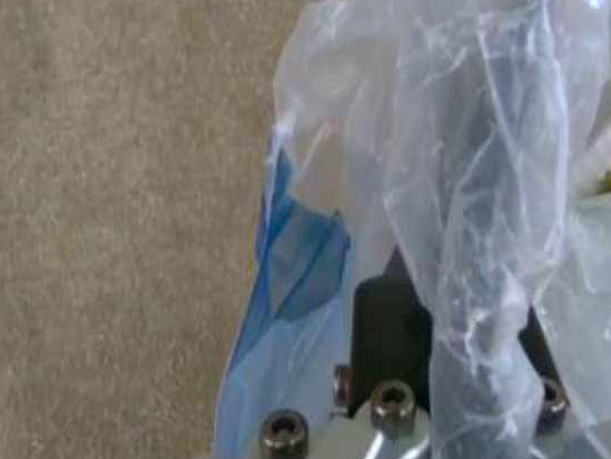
<question>Which has the larger distance to the camera, point column 331, row 284 or point column 203, row 363?</question>
<answer>Point column 203, row 363.</answer>
<question>Which has the larger distance to the camera, point column 0, row 294 or point column 144, row 29?</question>
<answer>Point column 144, row 29.</answer>
<question>Which has the larger distance to the camera, point column 493, row 368 or point column 40, row 189?</question>
<answer>Point column 40, row 189.</answer>
<question>What's the distance from my viewpoint to point column 147, row 47? Report lengths in inches.</question>
<answer>20.3 inches.</answer>
<question>Find the real distance, not the image one, between point column 331, row 284 and point column 493, row 368. Report lengths in inches.</question>
<answer>3.5 inches.</answer>
<question>Q: distance between point column 144, row 29 and point column 203, row 363? Report lengths in inches.</question>
<answer>9.4 inches.</answer>
<question>I'm wondering how far point column 40, row 189 is from point column 147, row 47. Report lengths in inches.</question>
<answer>5.1 inches.</answer>
